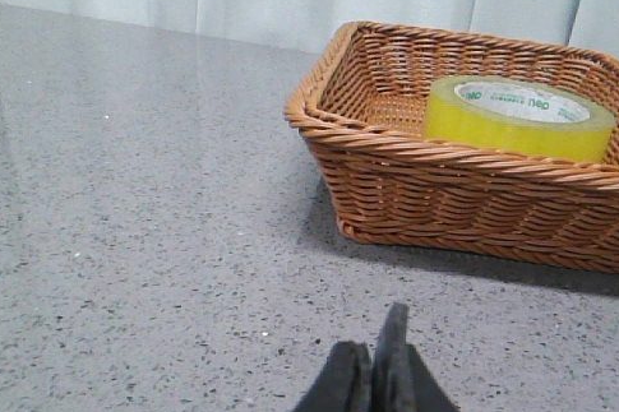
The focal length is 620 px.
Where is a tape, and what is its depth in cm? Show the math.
Pixel: (536, 126)
Edges: (427, 102), (612, 130)
Apparent size = sqrt((612 - 427)^2 + (130 - 102)^2) = 187 px
Physical size: about 10.5 cm
Depth = focal length * physical size / apparent size = 620 * 10.5 / 187 = 34.8 cm
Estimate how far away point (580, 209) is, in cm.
28.8
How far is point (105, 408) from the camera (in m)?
0.201
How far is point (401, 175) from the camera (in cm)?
28.3
